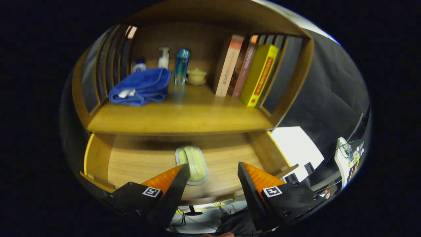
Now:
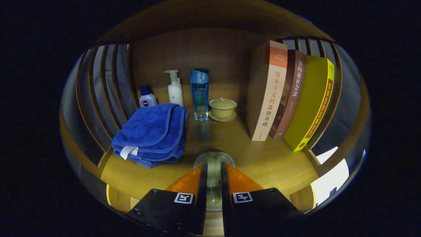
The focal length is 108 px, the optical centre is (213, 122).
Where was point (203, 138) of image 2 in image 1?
[180, 92]
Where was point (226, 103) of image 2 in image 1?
[199, 72]
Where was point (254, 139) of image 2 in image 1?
[217, 94]
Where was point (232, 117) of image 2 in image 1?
[203, 82]
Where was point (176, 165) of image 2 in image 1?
[161, 103]
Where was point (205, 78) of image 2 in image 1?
[187, 54]
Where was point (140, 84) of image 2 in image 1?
[137, 56]
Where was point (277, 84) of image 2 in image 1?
[232, 58]
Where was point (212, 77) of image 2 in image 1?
[192, 56]
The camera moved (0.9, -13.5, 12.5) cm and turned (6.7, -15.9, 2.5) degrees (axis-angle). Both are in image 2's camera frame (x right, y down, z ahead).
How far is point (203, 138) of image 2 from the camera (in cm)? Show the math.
In image 1: (180, 92)
Lens distortion: too large to triangulate
Estimated depth ~ 30.4 cm
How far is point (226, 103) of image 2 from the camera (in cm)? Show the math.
In image 1: (199, 72)
Lens distortion: too large to triangulate
Estimated depth ~ 35.2 cm
